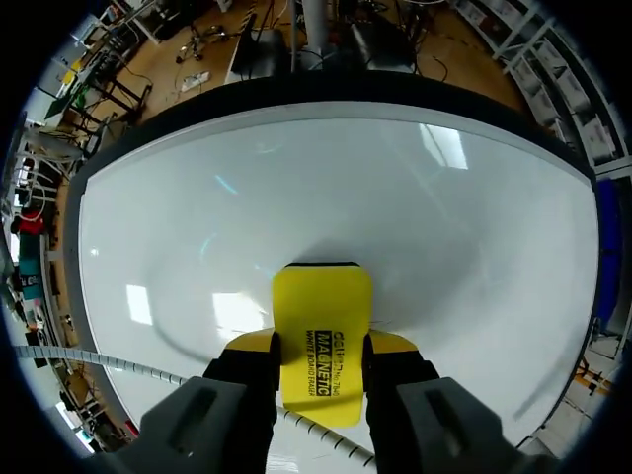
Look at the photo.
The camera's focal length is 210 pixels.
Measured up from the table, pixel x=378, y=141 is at 0 cm.
